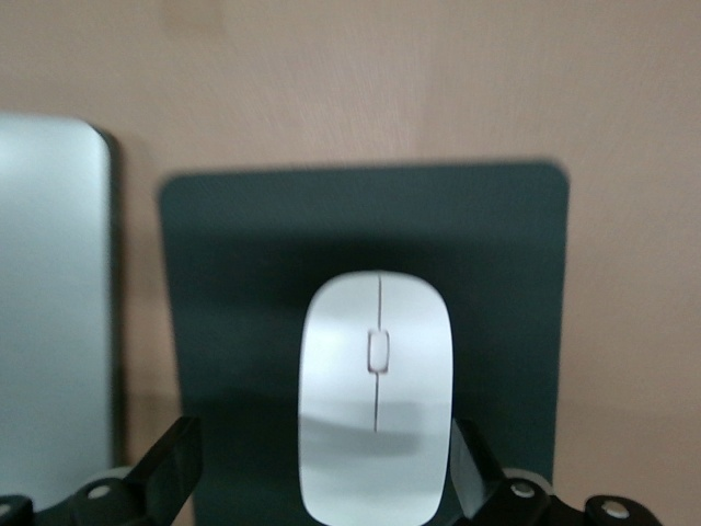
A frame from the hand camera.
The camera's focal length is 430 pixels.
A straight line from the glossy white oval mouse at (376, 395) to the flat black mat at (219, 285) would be 0.078 m long.
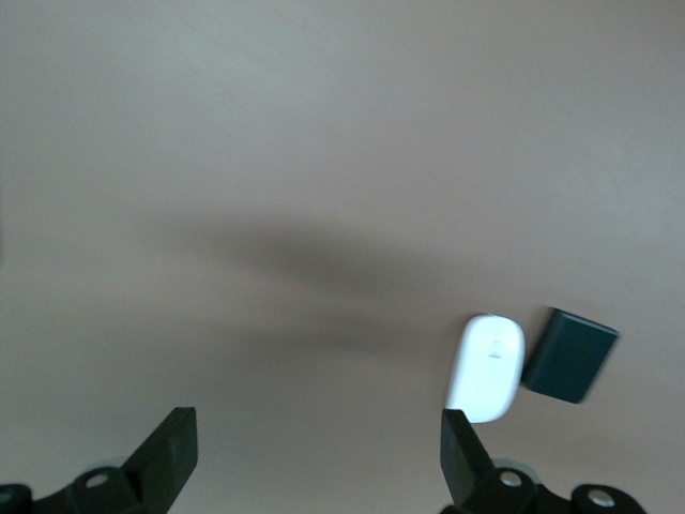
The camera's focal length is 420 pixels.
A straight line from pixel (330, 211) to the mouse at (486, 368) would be 0.201 m long.
